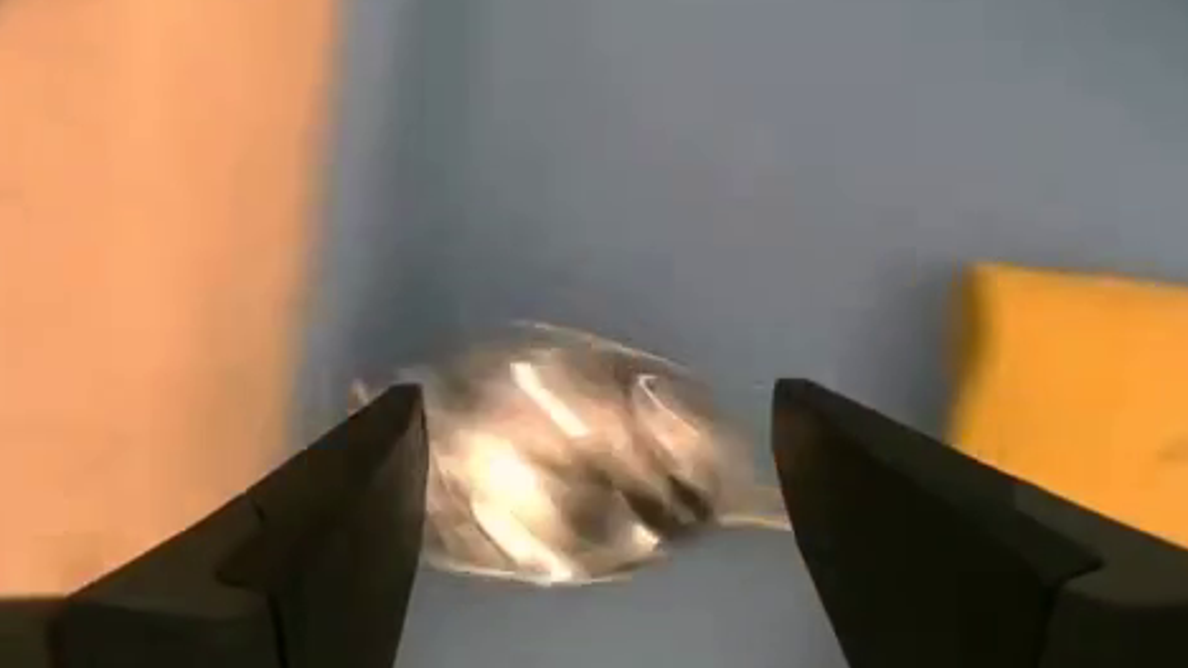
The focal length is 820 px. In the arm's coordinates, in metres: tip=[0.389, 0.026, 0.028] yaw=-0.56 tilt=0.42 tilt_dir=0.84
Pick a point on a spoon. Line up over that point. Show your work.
Spoon: pixel (549, 483)
Going straight down, the gripper lands at: (561, 386)
Error right in the image ≈ -0.003 m
Error up in the image ≈ -0.014 m
Image right, in the arm's axes = (cos(yaw), sin(yaw)) = (cos(-0.56), sin(-0.56)) = (0.847, -0.531)
Image up, in the arm's axes = (-sin(yaw), cos(yaw)) = (0.531, 0.847)
Move = error right · image right + error up · image up = -0.003 · (0.847, -0.531) + (-0.014) · (0.531, 0.847) = (-0.010, -0.010) m
New position = tip + move = (0.389, 0.026) + (-0.010, -0.010) = (0.379, 0.016) m
Length of the move = √((-0.010)² + (-0.010)²) = 0.014 m
Lined up before moving (within 0.02 m)? 0.014 < 0.02, so yes
